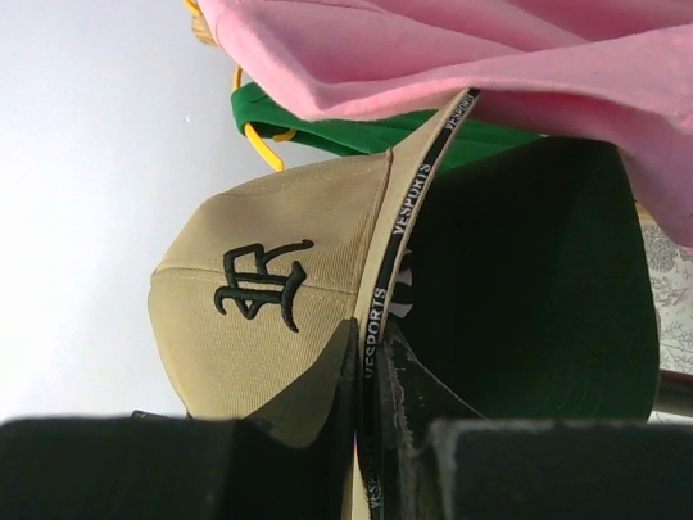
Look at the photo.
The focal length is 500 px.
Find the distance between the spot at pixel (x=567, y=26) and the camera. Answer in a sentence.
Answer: Along the camera's viewing axis, the spot at pixel (x=567, y=26) is 341mm out.
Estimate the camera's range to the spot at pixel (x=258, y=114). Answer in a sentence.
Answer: In camera coordinates, the spot at pixel (x=258, y=114) has a depth of 473mm.
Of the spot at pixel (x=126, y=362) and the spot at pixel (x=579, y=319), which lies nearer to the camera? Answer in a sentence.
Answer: Looking at the spot at pixel (x=126, y=362) and the spot at pixel (x=579, y=319), the camera sits closer to the spot at pixel (x=579, y=319).
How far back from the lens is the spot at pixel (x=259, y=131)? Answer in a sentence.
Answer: The estimated depth of the spot at pixel (x=259, y=131) from the camera is 476mm.
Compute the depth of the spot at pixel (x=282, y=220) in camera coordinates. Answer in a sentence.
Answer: Judging by eye, the spot at pixel (x=282, y=220) is 186mm from the camera.
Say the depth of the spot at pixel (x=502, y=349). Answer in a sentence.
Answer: Measured from the camera, the spot at pixel (x=502, y=349) is 188mm away.
